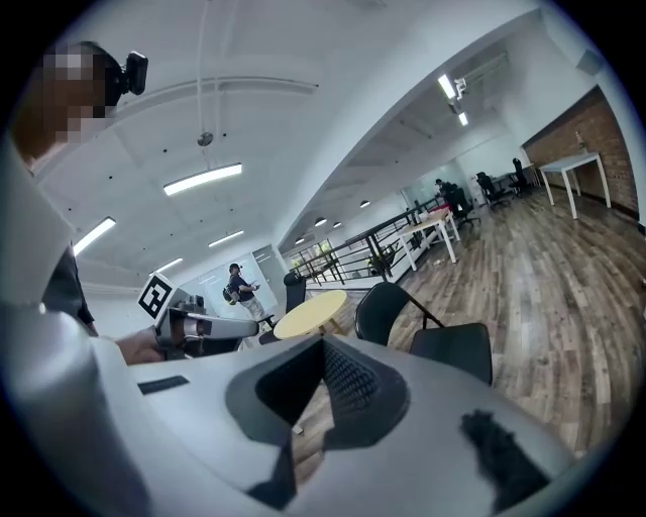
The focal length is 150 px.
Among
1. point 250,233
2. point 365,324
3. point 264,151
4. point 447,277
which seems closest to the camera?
point 365,324

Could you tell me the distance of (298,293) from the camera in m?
1.81

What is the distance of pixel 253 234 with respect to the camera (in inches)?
221.50

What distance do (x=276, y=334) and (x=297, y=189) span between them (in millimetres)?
3273

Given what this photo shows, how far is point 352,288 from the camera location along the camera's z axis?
315.8 cm

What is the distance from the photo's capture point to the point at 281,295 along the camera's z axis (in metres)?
5.69

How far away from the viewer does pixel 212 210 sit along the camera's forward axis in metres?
3.96

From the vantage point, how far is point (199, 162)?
214.0cm

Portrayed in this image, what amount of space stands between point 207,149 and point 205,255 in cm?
402.8

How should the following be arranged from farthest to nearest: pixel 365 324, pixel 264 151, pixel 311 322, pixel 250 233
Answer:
pixel 250 233 → pixel 264 151 → pixel 311 322 → pixel 365 324

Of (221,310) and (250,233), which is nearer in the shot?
(221,310)

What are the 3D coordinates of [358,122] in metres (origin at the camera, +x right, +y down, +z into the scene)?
(0.426, -1.769, 1.570)

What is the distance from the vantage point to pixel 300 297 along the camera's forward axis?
1.75m

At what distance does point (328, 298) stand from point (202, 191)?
410.8 centimetres

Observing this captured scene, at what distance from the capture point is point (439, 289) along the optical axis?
5.264 feet

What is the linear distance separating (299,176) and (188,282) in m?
5.18

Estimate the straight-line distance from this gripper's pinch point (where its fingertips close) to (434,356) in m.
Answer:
0.79

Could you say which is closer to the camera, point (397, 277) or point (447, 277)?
point (447, 277)

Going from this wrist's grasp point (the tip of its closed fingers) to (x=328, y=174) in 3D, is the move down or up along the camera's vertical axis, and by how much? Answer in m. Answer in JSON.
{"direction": "up", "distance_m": 1.492}

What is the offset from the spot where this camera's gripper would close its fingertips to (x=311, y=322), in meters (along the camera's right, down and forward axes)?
(-0.083, 0.339, 0.764)

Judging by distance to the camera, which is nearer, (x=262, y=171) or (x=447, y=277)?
(x=447, y=277)

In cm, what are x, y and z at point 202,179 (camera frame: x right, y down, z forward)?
(-181.8, -115.5, 170.8)

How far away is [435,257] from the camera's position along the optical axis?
2513 mm

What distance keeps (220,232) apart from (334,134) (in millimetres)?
5207

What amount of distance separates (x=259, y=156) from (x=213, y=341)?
3.92 metres

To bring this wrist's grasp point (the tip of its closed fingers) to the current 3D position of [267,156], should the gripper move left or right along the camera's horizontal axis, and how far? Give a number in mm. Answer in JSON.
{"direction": "left", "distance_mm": 1363}

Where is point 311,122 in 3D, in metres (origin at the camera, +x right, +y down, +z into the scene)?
(-0.260, -2.367, 2.125)
